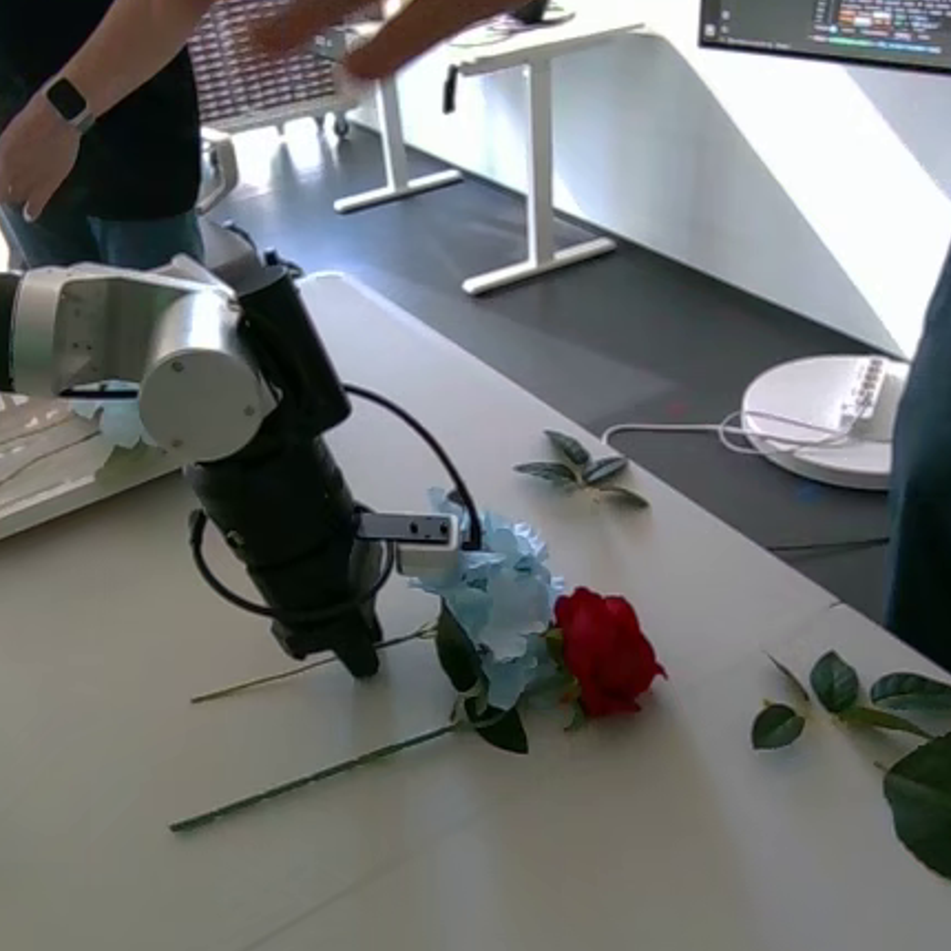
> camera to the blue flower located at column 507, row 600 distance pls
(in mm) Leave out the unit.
570
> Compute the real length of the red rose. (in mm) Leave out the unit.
88
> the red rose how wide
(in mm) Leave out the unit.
56
